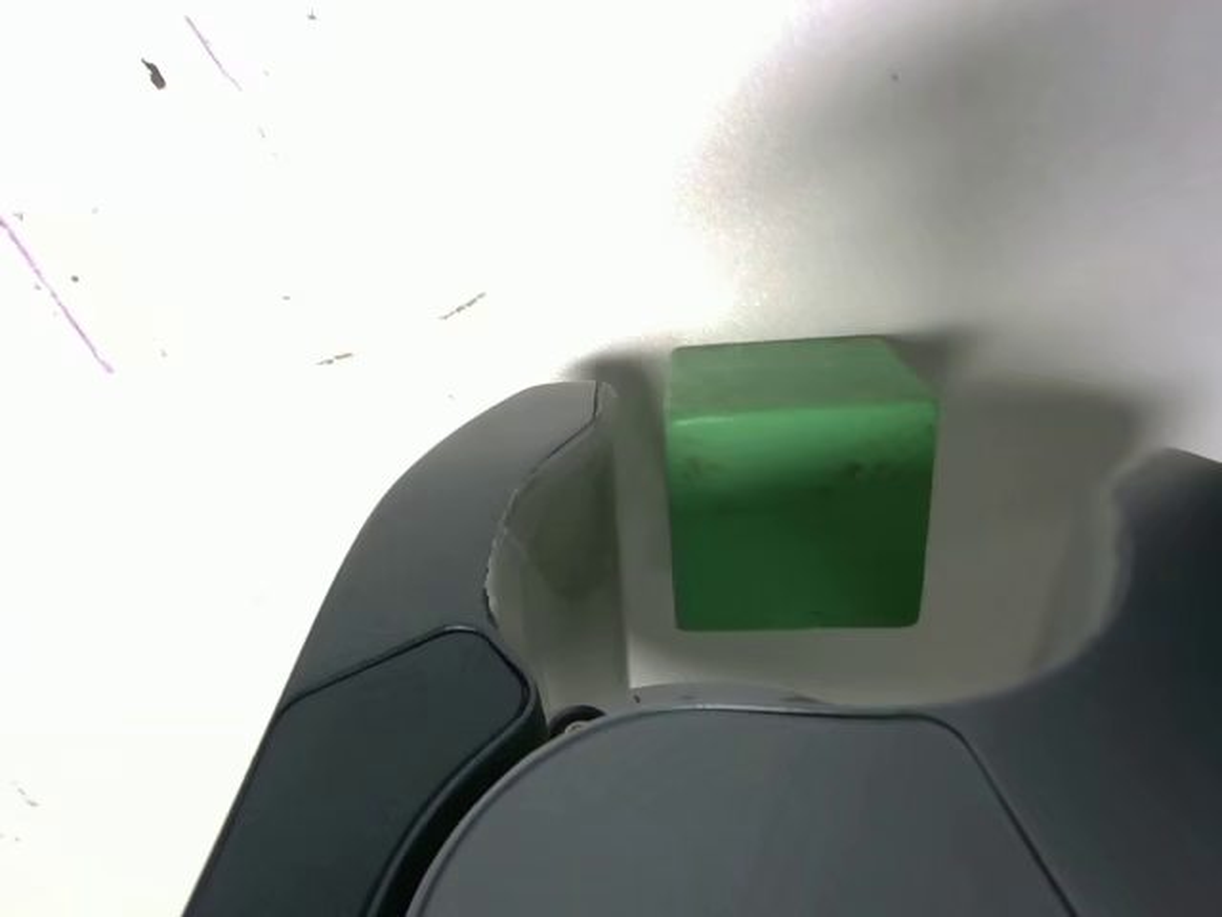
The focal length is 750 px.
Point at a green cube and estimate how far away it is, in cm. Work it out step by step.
Position in the image: (799, 440)
Endpoints: (671, 487), (931, 480)
Span in the image = sqrt((931 - 671)^2 + (487 - 480)^2) = 260 px
Actual span ≈ 3.8 cm
Distance = focal length * actual span / span in the image = 750 * 3.8 / 260 = 11.0 cm
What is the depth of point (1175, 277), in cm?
13.2
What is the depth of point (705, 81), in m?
0.13
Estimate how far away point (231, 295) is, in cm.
15.4
